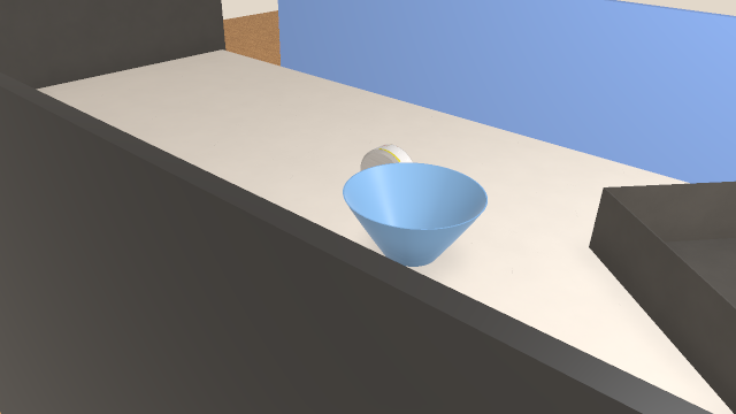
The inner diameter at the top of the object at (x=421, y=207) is 17 cm.
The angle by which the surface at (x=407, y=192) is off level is 58 deg.
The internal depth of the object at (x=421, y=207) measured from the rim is 8 cm.
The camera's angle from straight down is 61 deg.
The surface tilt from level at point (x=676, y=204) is 90 deg.
